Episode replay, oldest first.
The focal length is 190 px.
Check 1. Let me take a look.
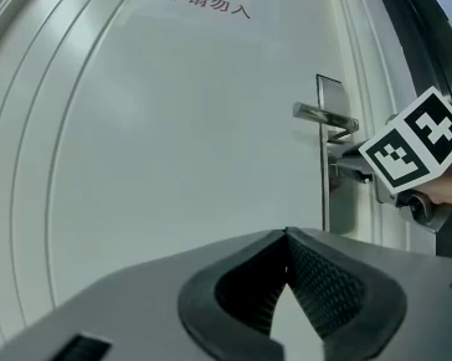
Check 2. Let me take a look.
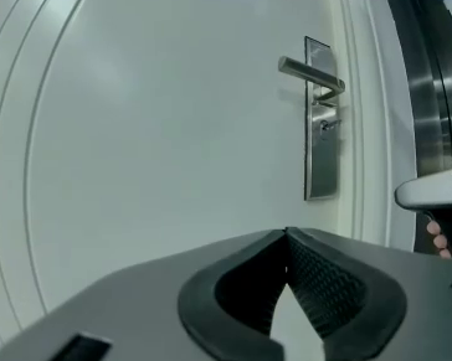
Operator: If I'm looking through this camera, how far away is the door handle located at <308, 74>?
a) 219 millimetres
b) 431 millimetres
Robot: a
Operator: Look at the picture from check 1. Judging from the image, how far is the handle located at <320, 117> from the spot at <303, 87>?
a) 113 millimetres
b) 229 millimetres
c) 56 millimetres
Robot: a
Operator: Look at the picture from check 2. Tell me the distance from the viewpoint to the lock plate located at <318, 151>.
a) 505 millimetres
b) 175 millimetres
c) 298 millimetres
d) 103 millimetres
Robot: c
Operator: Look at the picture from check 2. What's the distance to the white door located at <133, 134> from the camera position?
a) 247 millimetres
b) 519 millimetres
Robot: a
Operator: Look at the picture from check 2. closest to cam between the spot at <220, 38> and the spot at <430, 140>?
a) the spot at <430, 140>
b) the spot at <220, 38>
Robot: b
